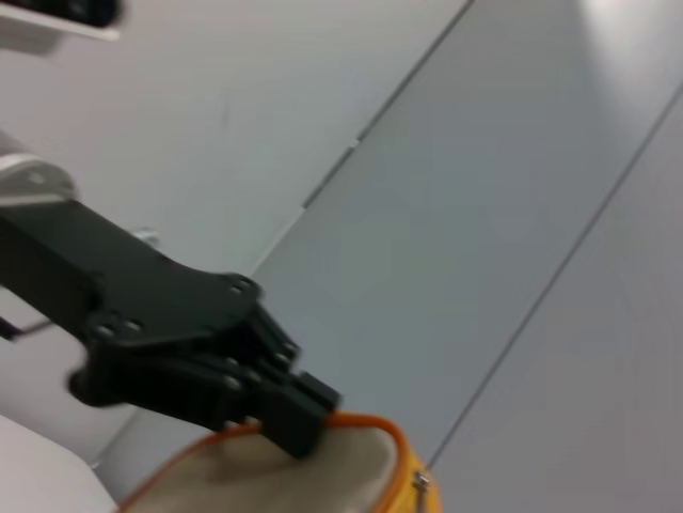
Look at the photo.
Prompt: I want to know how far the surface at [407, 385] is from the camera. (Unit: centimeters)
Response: around 63.6 centimeters

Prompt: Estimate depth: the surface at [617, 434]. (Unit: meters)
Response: around 0.515 meters

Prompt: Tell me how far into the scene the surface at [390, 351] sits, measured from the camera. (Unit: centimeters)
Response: around 66.9 centimeters

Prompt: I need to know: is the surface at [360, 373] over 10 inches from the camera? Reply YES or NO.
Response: YES

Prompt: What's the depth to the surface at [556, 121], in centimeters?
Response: around 72.4 centimeters

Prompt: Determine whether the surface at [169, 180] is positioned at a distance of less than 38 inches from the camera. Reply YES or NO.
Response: YES

